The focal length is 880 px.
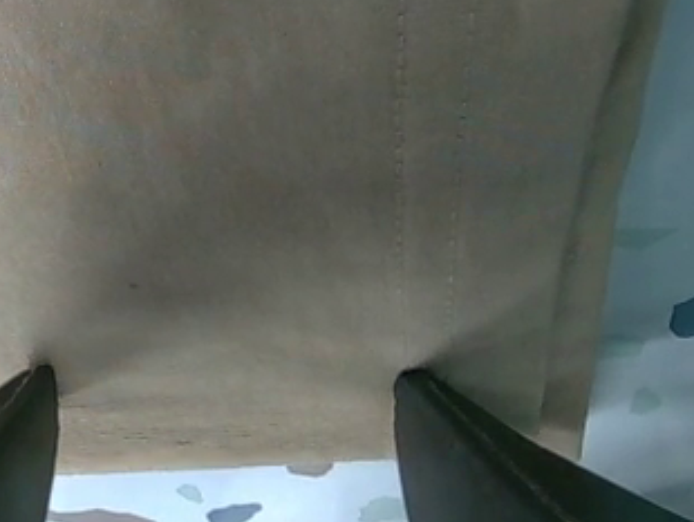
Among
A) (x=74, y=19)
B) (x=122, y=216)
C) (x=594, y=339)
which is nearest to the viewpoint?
(x=74, y=19)

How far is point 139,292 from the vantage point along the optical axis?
0.127 metres

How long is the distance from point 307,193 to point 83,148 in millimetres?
29

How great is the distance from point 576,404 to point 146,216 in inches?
3.14

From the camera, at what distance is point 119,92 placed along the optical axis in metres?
0.101

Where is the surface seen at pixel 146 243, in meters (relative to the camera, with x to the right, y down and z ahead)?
(-0.028, -0.002, 0.120)

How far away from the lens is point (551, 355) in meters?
0.141

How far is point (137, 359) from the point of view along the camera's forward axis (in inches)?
5.49

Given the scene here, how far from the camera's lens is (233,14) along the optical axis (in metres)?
0.094

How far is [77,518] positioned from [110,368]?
0.071 metres

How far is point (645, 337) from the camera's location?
0.145 m

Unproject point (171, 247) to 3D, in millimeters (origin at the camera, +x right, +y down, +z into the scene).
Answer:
(-24, -2, 120)

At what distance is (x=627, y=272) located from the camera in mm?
132

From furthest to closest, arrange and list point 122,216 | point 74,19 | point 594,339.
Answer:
1. point 594,339
2. point 122,216
3. point 74,19

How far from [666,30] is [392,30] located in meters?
0.030

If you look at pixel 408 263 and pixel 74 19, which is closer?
pixel 74 19

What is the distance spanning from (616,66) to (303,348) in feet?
0.201

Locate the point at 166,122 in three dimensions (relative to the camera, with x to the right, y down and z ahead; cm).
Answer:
(-2.2, -1.7, 10.5)

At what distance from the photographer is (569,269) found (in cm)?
12.8

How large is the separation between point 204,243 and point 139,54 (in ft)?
0.100

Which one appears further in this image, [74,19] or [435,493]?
[435,493]

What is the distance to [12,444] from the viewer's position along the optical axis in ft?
0.367
